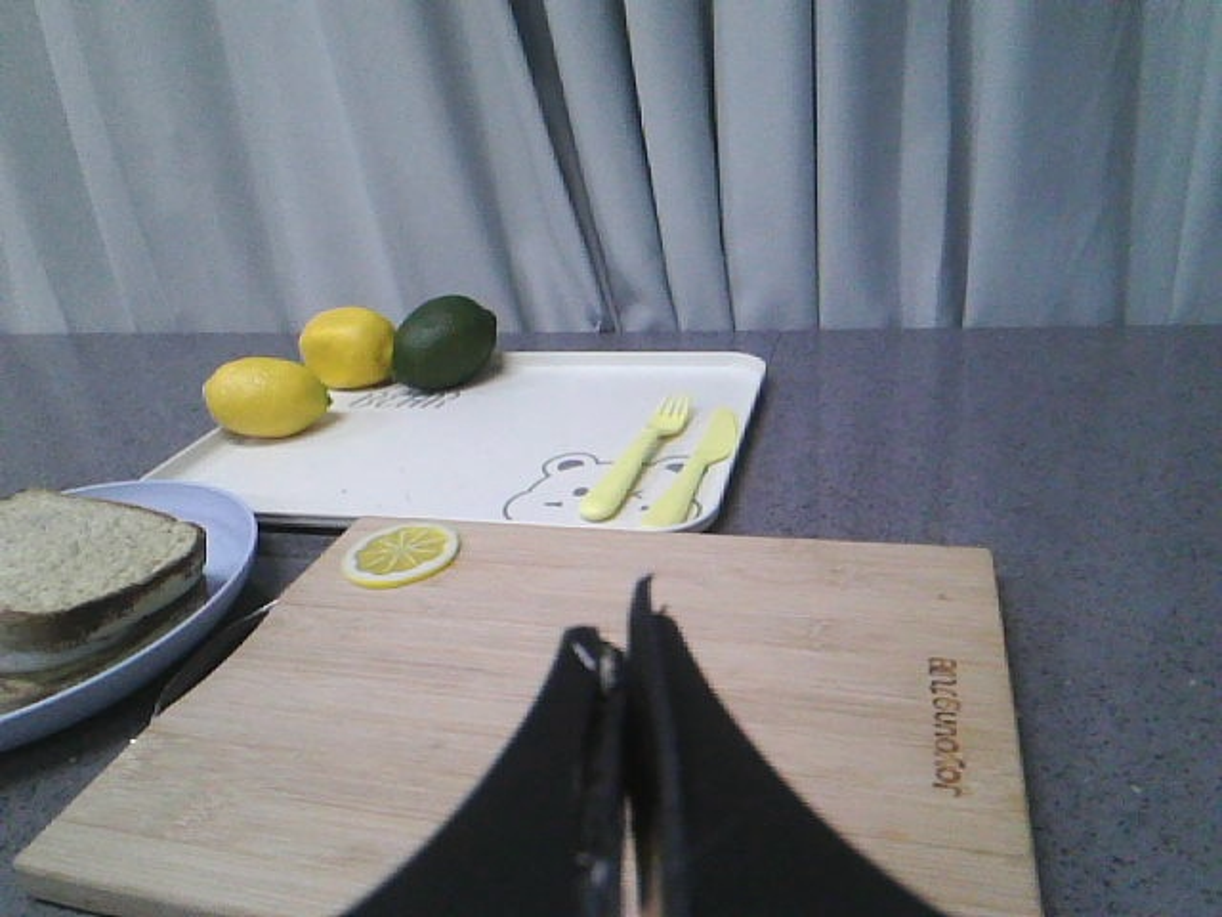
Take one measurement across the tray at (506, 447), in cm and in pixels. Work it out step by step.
Physical size ≈ 35.1 cm
Edge pixels: (197, 440), (697, 440)
Size in the image = 697 - 197 = 500 px
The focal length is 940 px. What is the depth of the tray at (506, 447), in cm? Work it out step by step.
Distance from the camera = focal length · physical size / size in the image = 940 · 35.1 / 500 = 66.0 cm
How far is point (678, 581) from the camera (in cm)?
43.5
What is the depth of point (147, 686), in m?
0.44
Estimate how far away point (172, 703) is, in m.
0.41
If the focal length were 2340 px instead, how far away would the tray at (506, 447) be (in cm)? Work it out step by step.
Distance from the camera = focal length · physical size / size in the image = 2340 · 35.1 / 500 = 164.3 cm
